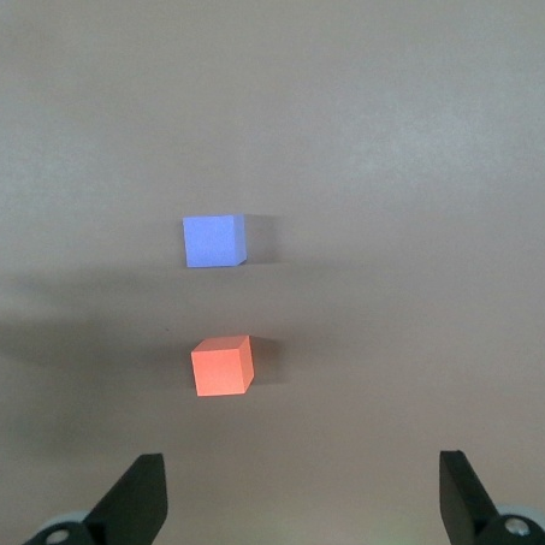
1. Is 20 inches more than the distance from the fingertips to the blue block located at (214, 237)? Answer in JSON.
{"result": true}
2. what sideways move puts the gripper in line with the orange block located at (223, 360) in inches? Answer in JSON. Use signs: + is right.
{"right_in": -4.9}
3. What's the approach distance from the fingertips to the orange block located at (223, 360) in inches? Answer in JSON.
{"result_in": 16.6}
